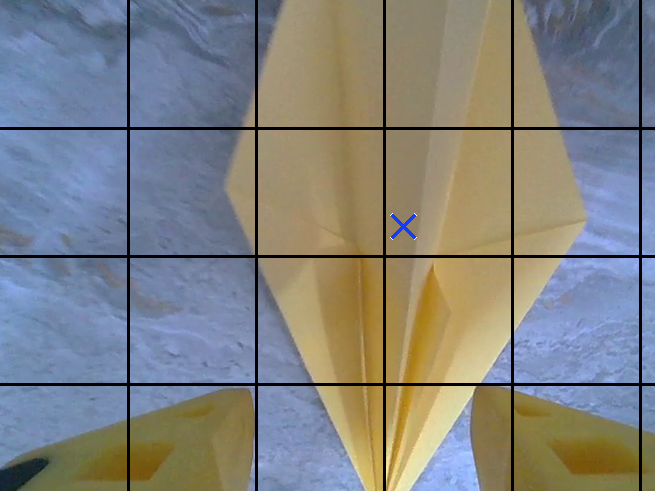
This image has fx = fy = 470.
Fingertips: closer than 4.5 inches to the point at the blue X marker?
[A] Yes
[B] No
[A]
